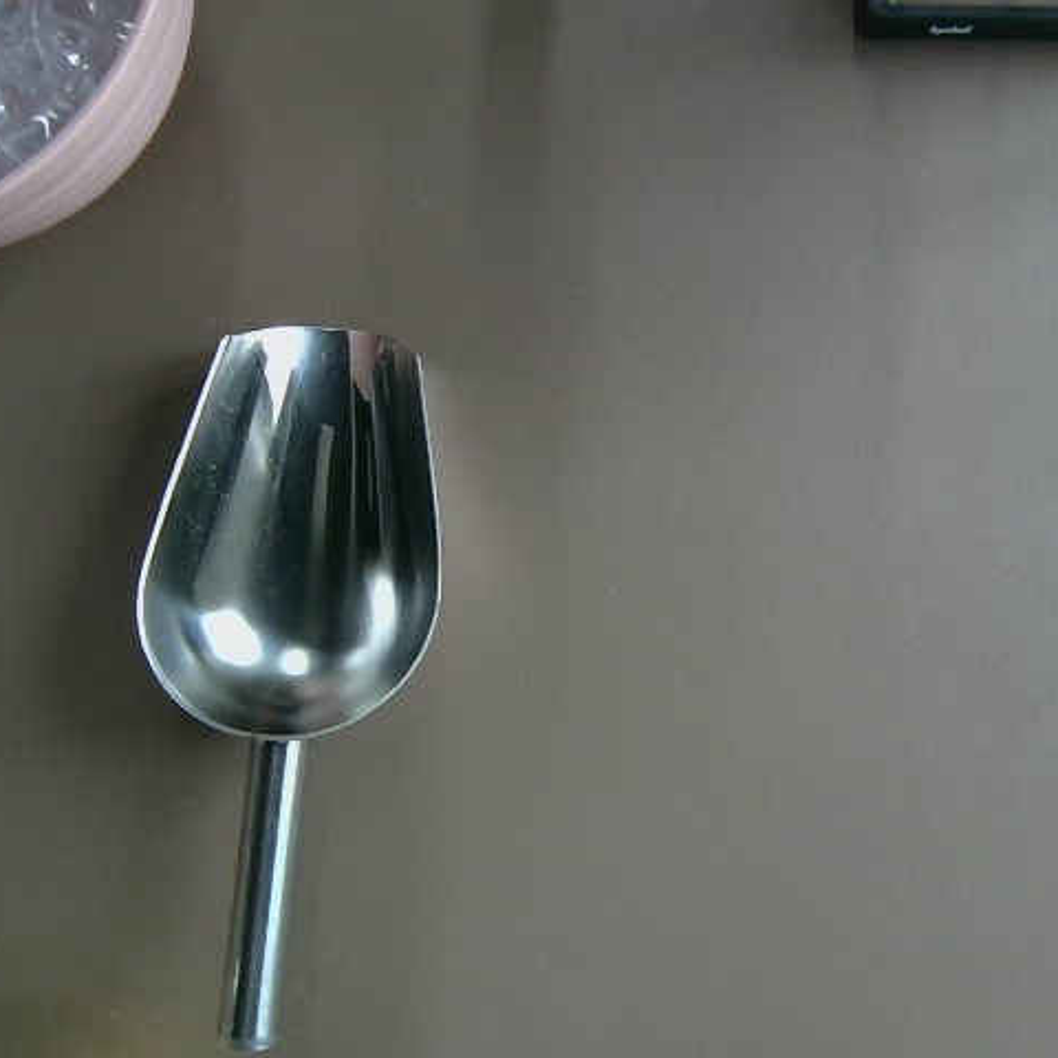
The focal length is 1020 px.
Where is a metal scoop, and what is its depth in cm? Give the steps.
Position in the image: (287, 583)
Edges: (142, 637), (368, 713)
Size in pixels = √((368 - 142)² + (713 - 637)²) = 238 px
Physical size ≈ 7.8 cm
Distance from the camera = focal length · physical size / size in pixels = 1020 · 7.8 / 238 = 33.4 cm
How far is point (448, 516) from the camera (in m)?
0.381
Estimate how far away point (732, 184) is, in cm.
39.0
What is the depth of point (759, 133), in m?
0.392
